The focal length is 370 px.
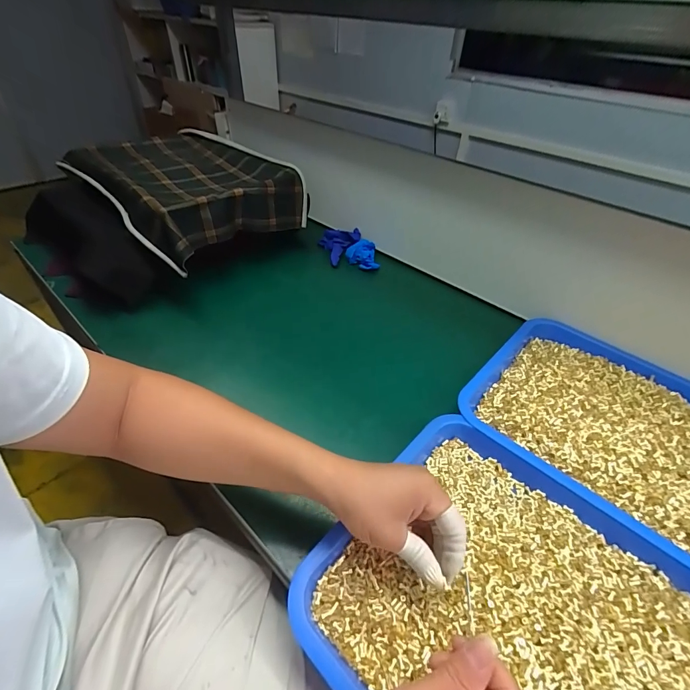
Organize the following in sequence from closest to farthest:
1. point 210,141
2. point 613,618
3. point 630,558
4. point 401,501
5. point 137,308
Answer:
point 401,501
point 613,618
point 630,558
point 137,308
point 210,141

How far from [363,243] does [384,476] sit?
23.33 inches

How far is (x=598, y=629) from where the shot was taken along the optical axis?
0.325 m

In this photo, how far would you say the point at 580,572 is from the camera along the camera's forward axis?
1.179 ft

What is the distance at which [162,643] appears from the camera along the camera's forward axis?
325 mm

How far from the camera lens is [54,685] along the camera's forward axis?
0.963 ft

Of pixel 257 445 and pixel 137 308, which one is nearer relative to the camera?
pixel 257 445

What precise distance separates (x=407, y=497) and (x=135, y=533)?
0.301 meters

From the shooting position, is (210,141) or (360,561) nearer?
(360,561)

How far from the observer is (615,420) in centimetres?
48.6

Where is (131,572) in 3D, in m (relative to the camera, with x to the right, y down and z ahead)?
(-0.210, 0.224, 0.362)

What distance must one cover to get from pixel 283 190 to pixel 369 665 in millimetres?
735

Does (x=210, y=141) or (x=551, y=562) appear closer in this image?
(x=551, y=562)

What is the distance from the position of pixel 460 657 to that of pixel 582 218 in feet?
2.670

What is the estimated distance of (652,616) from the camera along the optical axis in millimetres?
333

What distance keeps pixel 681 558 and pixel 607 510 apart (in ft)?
0.213

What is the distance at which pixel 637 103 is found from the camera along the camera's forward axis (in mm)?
1382

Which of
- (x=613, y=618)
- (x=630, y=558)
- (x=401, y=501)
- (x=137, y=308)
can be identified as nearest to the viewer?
(x=401, y=501)

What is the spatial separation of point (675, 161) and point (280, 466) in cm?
188.0

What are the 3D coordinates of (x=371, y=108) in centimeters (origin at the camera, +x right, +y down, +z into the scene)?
(14.1, -124.1, 193.3)

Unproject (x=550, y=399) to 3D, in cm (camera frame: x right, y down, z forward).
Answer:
(27.9, 7.3, 50.1)

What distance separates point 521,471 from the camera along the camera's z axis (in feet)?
1.423

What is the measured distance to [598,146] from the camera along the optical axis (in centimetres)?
152.9
